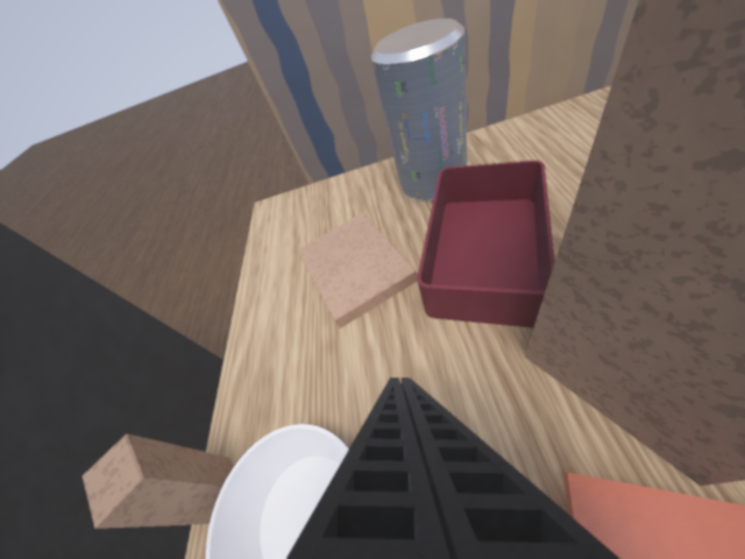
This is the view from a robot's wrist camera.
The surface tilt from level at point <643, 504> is 0°.
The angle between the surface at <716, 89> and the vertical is 0°.
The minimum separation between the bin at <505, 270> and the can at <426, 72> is 5 millimetres.
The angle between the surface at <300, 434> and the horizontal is 72°.
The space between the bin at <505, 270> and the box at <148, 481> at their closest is 152 millimetres.
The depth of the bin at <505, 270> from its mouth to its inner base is 36 millimetres.
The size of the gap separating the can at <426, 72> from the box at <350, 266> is 47 millimetres.
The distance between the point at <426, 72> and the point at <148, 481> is 265 millimetres.
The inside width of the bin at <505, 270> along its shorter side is 72 millimetres.
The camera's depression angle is 49°.
